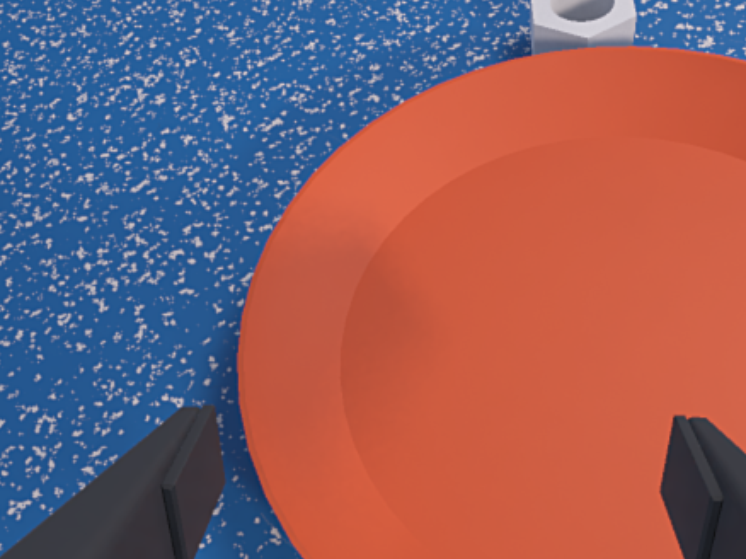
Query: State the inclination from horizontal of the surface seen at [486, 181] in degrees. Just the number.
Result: 0
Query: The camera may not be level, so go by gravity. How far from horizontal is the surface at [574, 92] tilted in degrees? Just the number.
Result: 38
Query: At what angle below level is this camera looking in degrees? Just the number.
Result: 51
